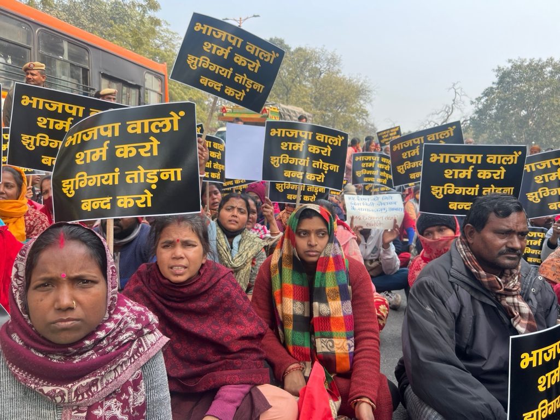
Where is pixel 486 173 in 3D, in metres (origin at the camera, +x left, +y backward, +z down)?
(-1.72, -4.01, -0.31)

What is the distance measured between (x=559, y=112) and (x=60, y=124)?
45618mm

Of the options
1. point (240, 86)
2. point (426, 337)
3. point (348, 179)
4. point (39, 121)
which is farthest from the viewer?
point (348, 179)

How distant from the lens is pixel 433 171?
13.2 feet

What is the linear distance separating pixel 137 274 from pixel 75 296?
95cm

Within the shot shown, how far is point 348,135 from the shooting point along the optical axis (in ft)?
17.3

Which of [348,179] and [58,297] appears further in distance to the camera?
[348,179]

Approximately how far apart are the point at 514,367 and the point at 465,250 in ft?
3.09

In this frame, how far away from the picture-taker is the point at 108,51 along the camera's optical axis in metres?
9.30

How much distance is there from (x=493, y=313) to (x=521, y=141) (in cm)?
4644

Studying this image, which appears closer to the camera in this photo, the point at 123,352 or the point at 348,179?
the point at 123,352

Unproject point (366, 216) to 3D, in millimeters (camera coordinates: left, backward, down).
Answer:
(-926, -5152, 73)

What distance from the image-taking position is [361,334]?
8.85 feet

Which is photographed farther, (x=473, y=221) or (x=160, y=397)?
(x=473, y=221)

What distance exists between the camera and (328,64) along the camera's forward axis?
143ft

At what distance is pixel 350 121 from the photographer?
41.2 meters

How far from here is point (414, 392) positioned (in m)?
2.48

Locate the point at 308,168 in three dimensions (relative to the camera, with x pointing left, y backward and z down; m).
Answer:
(-0.29, -4.96, -0.43)

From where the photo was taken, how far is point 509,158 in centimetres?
397

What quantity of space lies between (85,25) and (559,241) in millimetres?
23974

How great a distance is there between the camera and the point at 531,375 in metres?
1.70

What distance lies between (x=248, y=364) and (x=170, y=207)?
36.1 inches

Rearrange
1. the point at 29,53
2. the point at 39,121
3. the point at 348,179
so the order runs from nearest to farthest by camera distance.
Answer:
the point at 39,121
the point at 29,53
the point at 348,179
